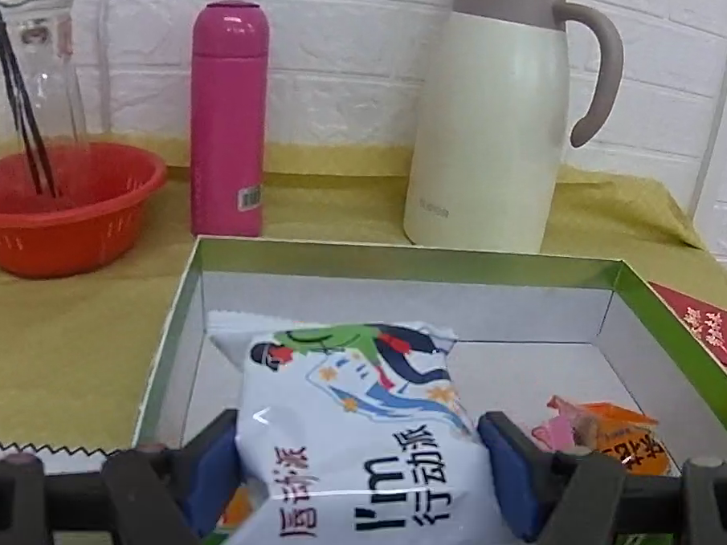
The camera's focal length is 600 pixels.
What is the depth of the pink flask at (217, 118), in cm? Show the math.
Actual size ≈ 6.4 cm
Opposite edges: (189, 117), (266, 120)
Apparent size = √((266 − 189)² + (120 − 117)²) = 77 px
Distance from the camera = focal length × actual size / apparent size = 600 × 6.4 / 77 = 49.9 cm
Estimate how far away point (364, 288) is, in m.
0.372
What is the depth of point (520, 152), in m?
0.478
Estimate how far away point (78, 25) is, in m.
0.475
